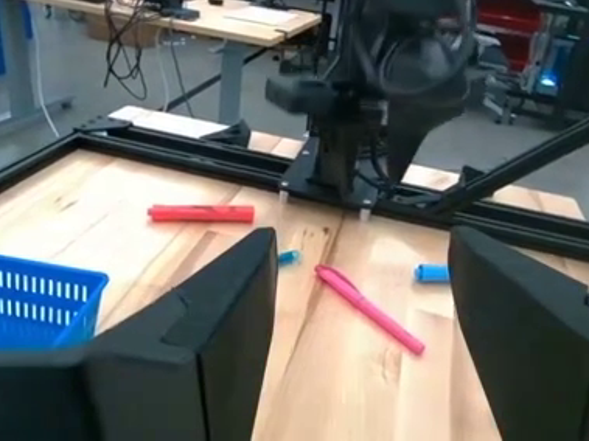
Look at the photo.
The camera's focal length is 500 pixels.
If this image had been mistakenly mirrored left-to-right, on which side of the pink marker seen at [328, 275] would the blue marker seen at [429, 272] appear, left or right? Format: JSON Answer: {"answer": "left"}
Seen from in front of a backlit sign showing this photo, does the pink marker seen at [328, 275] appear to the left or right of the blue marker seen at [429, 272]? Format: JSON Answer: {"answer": "left"}
